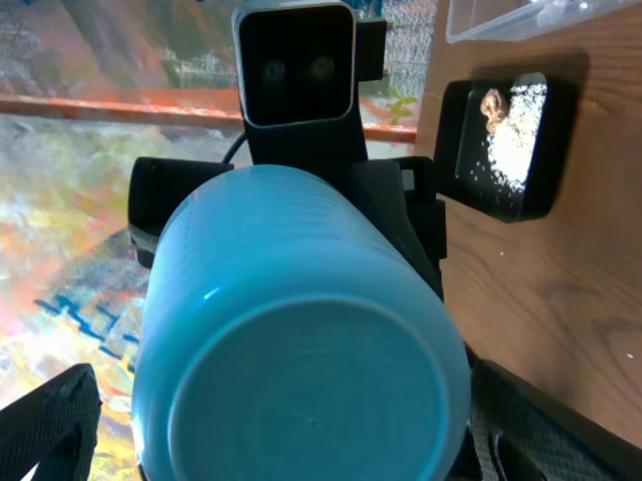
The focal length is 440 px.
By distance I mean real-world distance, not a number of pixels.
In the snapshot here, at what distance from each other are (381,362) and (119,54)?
3.168 ft

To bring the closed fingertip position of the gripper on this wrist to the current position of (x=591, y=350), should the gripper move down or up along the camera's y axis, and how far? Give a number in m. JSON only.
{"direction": "down", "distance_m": 0.085}

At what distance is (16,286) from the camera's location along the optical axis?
0.96m

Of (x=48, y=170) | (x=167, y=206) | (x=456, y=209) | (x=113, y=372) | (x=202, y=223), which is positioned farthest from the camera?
(x=113, y=372)

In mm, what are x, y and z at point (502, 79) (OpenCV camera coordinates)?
(260, -233, 648)

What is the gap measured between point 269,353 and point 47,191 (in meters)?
1.04

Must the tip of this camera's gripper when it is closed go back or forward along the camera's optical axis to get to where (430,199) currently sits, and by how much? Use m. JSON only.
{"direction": "forward", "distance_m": 0.105}

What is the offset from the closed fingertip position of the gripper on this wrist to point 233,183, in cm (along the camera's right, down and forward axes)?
(-1.6, -5.0, 2.6)

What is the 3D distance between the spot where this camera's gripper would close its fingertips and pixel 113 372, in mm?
1174

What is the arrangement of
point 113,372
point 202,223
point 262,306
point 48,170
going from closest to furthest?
point 262,306 < point 202,223 < point 48,170 < point 113,372

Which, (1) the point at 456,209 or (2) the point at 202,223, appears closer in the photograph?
(2) the point at 202,223

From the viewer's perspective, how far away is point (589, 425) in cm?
7.3

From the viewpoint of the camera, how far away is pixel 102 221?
948 mm

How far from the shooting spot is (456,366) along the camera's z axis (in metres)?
0.07

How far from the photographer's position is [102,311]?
102.3cm

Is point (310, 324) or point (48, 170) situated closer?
point (310, 324)

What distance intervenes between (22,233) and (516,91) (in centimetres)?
100.9

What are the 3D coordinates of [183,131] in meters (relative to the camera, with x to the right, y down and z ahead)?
(-0.298, -0.236, 0.917)

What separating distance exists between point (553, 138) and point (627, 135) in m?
0.09

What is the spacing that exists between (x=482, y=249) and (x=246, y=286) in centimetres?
69.6

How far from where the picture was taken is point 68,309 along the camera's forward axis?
1.00 meters

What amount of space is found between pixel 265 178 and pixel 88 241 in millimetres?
986

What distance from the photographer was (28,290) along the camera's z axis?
0.97 metres

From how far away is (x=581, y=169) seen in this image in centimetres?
51.6

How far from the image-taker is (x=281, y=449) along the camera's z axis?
70 mm

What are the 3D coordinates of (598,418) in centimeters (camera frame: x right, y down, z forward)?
(29.1, 18.8, 48.1)
